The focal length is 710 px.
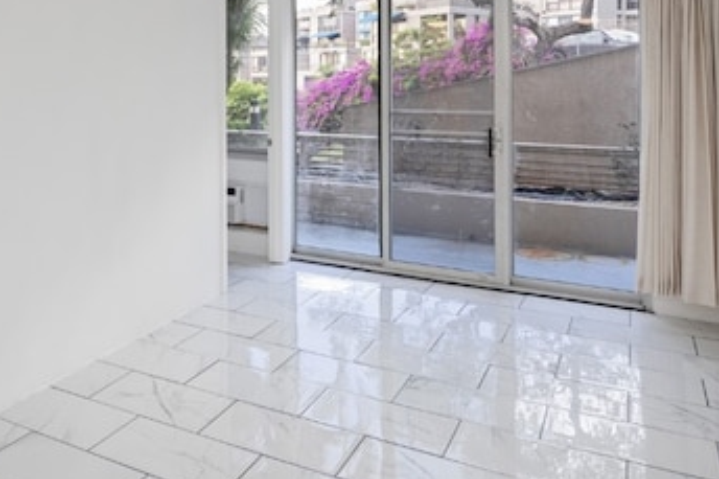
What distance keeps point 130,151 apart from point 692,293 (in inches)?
126

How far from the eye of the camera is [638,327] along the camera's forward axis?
4274 mm

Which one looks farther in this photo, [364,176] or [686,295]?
[364,176]

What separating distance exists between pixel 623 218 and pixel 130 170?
122 inches

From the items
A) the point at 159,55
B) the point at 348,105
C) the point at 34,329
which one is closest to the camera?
the point at 34,329

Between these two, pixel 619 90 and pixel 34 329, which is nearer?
pixel 34 329

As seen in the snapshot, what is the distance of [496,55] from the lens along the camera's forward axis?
4688 mm

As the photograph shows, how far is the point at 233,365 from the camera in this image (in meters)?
3.47

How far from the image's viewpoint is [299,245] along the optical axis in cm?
571

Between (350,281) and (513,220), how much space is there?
1177 mm

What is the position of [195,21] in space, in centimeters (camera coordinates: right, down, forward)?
(-98, -129, 407)

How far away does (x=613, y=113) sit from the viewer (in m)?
4.54

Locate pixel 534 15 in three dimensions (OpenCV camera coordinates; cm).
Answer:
(108, -142, 461)

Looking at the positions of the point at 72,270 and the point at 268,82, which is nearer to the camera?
the point at 72,270

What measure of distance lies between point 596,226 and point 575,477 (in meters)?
2.55

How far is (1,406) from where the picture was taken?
2.89 metres

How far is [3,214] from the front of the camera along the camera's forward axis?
284 centimetres

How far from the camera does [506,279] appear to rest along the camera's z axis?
195 inches

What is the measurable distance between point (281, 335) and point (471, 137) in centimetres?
197

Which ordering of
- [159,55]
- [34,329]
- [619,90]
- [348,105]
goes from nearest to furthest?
[34,329] < [159,55] < [619,90] < [348,105]

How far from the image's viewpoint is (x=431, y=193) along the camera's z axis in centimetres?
515

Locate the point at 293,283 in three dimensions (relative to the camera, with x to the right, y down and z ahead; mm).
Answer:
(-476, 306, 4977)

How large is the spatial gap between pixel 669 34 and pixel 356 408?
106 inches
